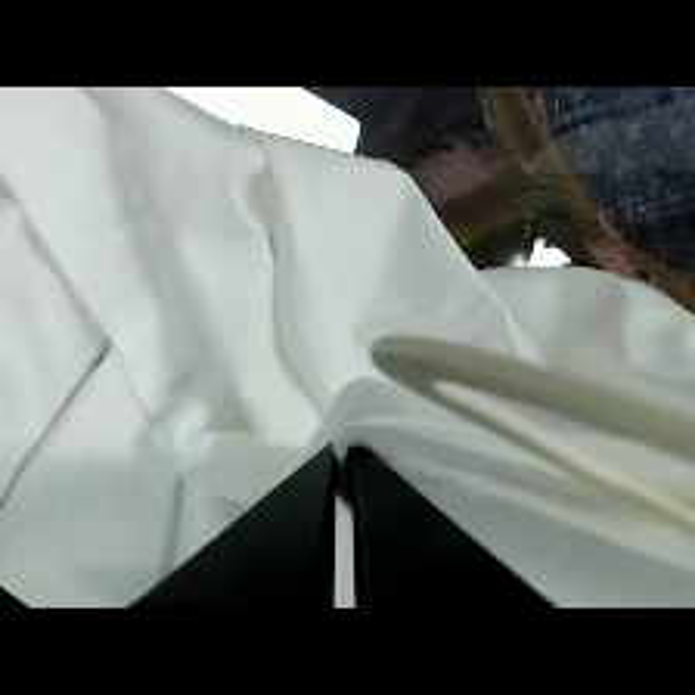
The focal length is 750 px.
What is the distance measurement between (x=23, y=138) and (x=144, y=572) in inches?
7.33

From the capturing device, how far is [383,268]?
0.341 m

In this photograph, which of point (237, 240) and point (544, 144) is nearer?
point (237, 240)

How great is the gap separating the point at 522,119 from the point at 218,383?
22.8cm

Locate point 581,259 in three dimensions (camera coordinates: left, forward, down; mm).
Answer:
(-154, 447, -60)

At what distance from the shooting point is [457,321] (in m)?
0.361

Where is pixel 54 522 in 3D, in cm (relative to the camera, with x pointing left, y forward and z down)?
(11.0, 30.4, 6.7)

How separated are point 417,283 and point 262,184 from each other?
0.295 ft

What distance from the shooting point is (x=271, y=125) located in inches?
12.83

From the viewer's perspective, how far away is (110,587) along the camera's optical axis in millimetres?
321

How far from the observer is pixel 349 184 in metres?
0.332

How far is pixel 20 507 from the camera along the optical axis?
0.295m

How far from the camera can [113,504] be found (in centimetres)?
31.6

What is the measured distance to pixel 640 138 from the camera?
18.33 inches

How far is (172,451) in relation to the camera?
32.1 cm

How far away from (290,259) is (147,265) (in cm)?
5.9

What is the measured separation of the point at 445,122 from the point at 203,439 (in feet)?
0.657

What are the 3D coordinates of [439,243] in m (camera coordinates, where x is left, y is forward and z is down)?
(-0.054, 0.354, -0.055)

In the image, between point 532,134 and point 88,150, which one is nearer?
point 88,150

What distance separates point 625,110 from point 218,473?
0.333 metres
